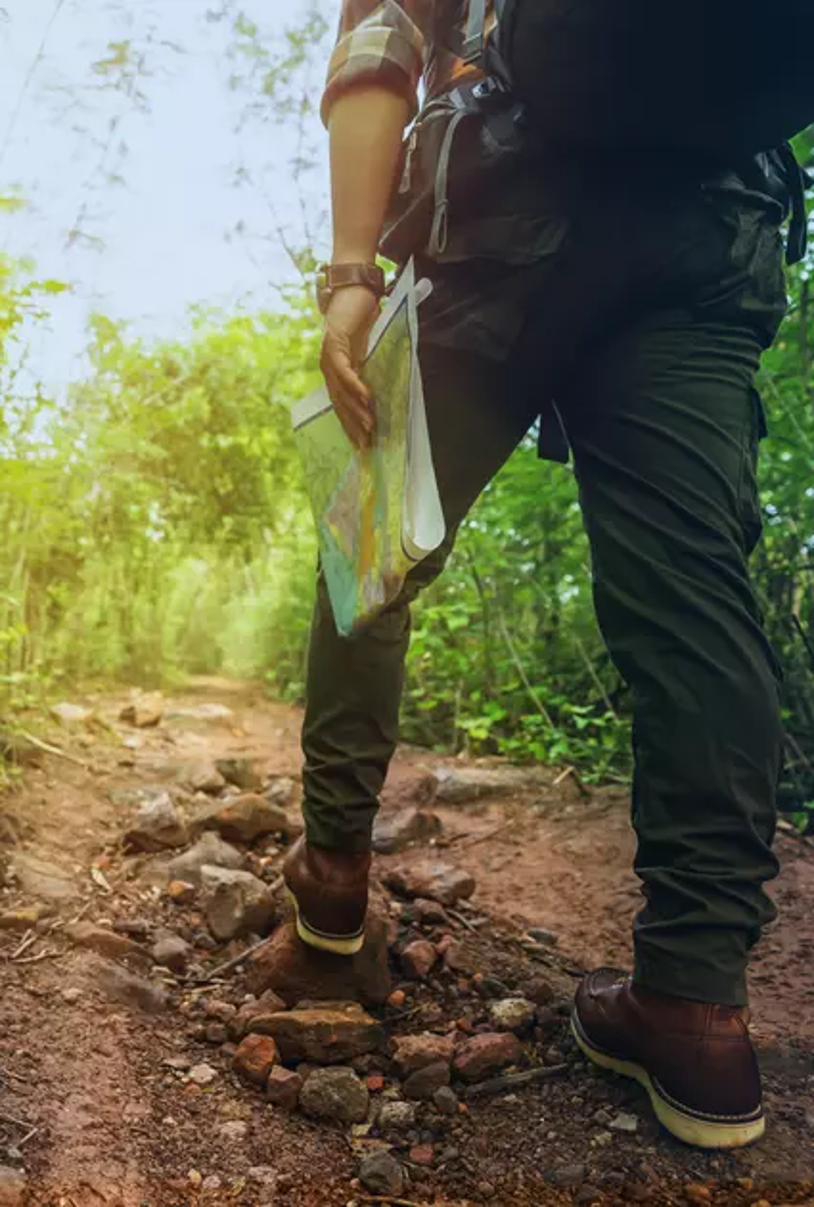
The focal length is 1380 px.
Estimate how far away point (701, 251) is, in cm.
144.7
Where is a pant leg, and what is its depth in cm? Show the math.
Location: (688, 633)
Edge pixels: (659, 317), (711, 1001)
Apparent size = √((711 - 659)² + (1001 - 317)²) = 686 px
Physical size ≈ 72.3 cm
Distance from the camera = focal length × physical size / apparent size = 1380 × 72.3 / 686 = 145.4 cm
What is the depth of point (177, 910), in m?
2.044
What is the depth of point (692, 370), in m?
1.487
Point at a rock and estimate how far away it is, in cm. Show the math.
Location: (324, 968)
Edge pixels: (248, 972), (385, 960)
Apparent size = √((385 - 248)² + (972 - 960)²) = 138 px
Physical size ≈ 17.5 cm
Distance from the camera = focal length × physical size / apparent size = 1380 × 17.5 / 138 = 175.0 cm
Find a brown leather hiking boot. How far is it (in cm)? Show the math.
Location: (675, 1058)
Edge pixels: (581, 985), (765, 1127)
Apparent size = √((765 - 581)² + (1127 - 985)²) = 232 px
Physical size ≈ 23.5 cm
Distance from the camera = focal length × physical size / apparent size = 1380 × 23.5 / 232 = 139.8 cm
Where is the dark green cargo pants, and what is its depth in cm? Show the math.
Location: (650, 531)
Edge pixels: (615, 192), (650, 985)
Apparent size = √((650 - 615)² + (985 - 192)²) = 794 px
Physical size ≈ 84.7 cm
Distance from the camera = focal length × physical size / apparent size = 1380 × 84.7 / 794 = 147.2 cm
